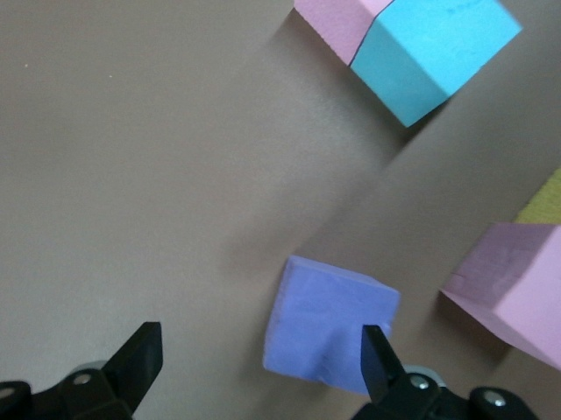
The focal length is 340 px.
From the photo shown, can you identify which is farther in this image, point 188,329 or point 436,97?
point 188,329

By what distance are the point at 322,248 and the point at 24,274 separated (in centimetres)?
20.6

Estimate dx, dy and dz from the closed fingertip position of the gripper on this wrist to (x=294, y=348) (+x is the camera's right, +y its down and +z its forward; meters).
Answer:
(0.016, 0.010, 0.016)

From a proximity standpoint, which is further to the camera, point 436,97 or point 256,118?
point 256,118

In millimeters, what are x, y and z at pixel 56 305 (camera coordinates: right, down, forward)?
(-156, 63, 231)

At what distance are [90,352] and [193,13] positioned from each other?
24.9 centimetres

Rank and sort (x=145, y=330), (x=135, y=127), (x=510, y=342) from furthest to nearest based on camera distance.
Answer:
(x=135, y=127)
(x=510, y=342)
(x=145, y=330)

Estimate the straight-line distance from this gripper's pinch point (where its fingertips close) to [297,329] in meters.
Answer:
0.03

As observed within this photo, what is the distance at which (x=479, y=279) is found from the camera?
21.2 cm

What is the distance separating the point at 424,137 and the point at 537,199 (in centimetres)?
9.5

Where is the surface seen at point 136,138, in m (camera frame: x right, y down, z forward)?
(-0.103, -0.053, 0.238)

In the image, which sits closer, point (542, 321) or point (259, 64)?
point (542, 321)

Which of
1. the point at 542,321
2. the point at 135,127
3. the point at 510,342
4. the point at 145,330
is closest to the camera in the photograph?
the point at 145,330

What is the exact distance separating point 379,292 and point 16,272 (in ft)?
0.79

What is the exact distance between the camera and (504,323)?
18.3cm

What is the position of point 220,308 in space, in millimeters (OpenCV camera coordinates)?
(-44, 66, 236)

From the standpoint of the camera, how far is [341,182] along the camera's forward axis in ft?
0.80

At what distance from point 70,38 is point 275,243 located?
0.20 metres

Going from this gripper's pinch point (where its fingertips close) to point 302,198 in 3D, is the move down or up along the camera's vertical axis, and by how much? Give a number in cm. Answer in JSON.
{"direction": "up", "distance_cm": 7.3}

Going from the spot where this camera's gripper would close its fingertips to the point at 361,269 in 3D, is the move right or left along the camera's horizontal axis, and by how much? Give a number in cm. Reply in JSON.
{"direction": "right", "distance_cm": 6.6}

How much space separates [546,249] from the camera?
0.602 feet

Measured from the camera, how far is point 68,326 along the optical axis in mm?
231

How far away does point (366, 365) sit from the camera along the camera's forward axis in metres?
0.14

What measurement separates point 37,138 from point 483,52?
0.29 metres

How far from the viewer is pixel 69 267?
0.763ft

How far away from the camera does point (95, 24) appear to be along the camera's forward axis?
0.24 meters

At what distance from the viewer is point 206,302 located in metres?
0.24
